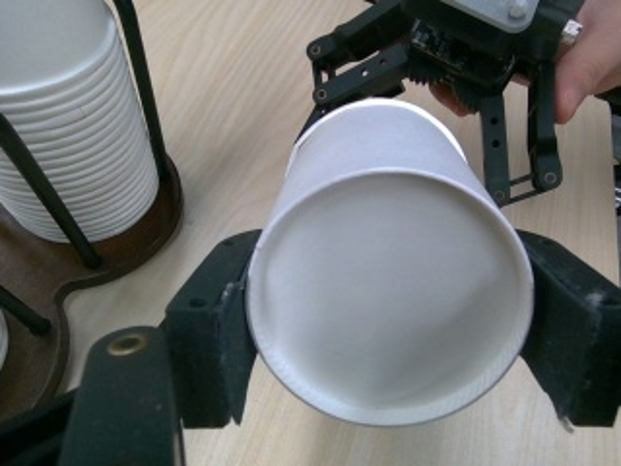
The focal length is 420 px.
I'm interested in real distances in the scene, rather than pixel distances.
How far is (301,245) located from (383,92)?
6.13 inches

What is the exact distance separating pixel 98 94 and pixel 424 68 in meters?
0.139

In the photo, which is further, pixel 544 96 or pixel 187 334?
pixel 544 96

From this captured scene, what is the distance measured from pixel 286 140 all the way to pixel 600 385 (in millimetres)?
262

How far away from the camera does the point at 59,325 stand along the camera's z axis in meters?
0.210

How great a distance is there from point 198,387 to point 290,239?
0.097 feet

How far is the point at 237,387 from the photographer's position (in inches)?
3.07

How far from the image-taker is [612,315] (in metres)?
0.063

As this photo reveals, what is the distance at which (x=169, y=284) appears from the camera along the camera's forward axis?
0.781 ft

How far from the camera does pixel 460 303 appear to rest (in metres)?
0.079

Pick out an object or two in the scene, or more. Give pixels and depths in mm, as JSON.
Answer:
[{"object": "cup", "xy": [389, 263], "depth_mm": 77}]

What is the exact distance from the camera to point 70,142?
17.7 cm

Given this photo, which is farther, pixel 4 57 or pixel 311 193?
pixel 4 57

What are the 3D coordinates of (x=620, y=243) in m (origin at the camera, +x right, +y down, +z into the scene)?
(0.926, 0.032, 1.181)

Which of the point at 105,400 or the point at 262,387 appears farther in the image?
the point at 262,387

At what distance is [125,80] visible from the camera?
0.188 metres

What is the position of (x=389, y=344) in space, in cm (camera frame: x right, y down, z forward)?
(1.6, 2.2, 8.3)

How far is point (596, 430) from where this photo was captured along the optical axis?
220 millimetres
